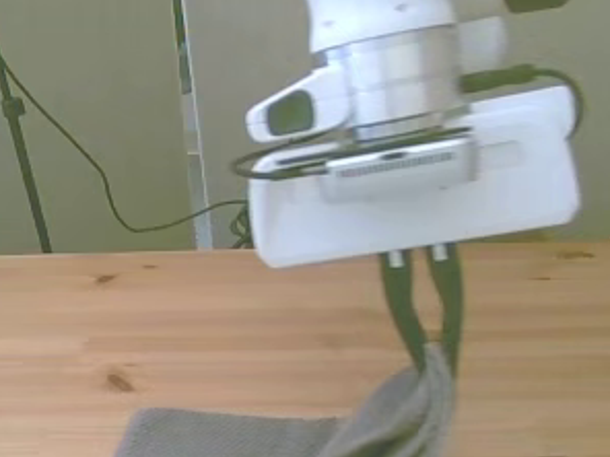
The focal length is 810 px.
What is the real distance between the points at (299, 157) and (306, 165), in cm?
0.9
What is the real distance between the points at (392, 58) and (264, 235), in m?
0.136
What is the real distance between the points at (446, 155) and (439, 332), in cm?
11.4
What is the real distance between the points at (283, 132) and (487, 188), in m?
0.127
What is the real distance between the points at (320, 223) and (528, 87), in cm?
14.8
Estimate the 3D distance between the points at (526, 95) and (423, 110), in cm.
6.9
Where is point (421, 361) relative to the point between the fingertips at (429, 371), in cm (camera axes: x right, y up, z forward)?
-0.8, 0.8, -1.3
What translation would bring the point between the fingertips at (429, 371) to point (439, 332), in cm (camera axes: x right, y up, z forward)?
0.3, 2.7, -2.0
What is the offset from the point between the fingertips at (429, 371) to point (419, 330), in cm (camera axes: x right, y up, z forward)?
-1.0, 2.8, -1.8
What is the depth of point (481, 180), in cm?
48.9
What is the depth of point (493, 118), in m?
0.477
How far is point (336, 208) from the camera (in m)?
0.509
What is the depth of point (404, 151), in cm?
49.4
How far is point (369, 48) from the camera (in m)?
0.454
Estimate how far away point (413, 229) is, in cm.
50.4
